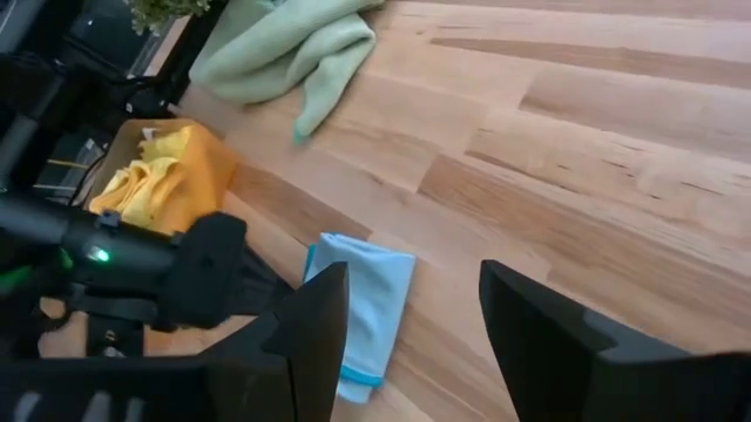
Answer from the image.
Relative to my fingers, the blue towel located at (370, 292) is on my left.
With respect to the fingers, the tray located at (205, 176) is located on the left.
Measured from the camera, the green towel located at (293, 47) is 438 millimeters away.
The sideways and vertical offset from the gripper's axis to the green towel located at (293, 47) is 112 millimeters left and 81 millimeters up.
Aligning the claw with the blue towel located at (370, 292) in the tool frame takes 19 millimeters left and 97 millimeters down.
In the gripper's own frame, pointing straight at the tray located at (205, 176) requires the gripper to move down.
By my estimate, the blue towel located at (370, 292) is 279 millimeters from the camera.
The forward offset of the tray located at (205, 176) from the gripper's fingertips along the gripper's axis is 329 millimeters.
